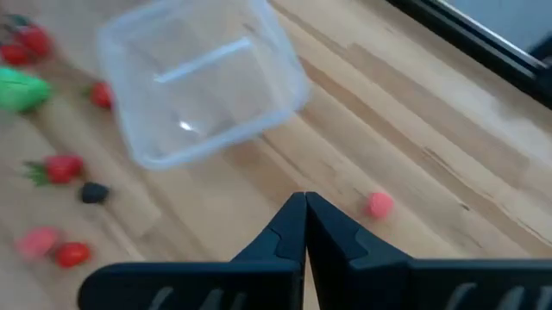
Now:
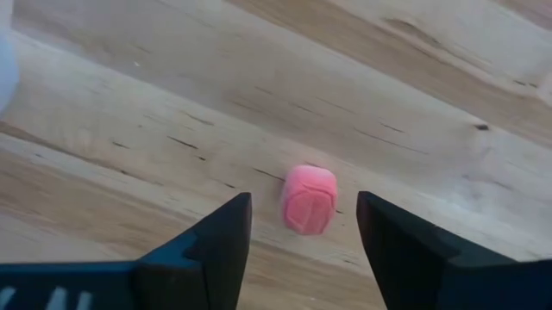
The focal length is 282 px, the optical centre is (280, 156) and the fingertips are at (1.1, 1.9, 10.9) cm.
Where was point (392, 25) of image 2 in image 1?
[428, 151]
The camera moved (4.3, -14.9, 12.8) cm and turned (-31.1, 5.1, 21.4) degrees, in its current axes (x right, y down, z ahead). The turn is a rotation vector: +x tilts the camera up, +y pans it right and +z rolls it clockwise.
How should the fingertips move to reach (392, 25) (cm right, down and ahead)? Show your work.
In image 1: (428, 151)
Lens distortion: small
With the camera's turn undone = (428, 151) rotated by (31.1, -5.1, -21.4) degrees = (382, -78)
Parallax in y = -78 − 25 = -103 px
Pixels from centre = -78 − 156 = -234 px
Depth = (focal length × move down − pixels from centre × move ahead) ÷ parallax = (282 × (-14.9) − (-234) × 12.8) ÷ (-103) = (-4201.8 − (-2995.2)) ÷ (-103) = -1206.6 ÷ (-103) = 11.7 cm
Right of the camera = (x − centre x) × depth ÷ focal length = (392 − 280) × 11.7 ÷ 282 = 4.6 cm
Down from the camera = (y − centre y) × depth ÷ focal length = (25 − 156) × 11.7 ÷ 282 = -5.4 cm
From the fingertips = (right, down, depth) − fingertips = (4.6, -5.4, 11.7) − (1.1, 1.9, 10.9) = (3.5, -7.3, 0.8) cm
Would closing now pinch that exact spot? no
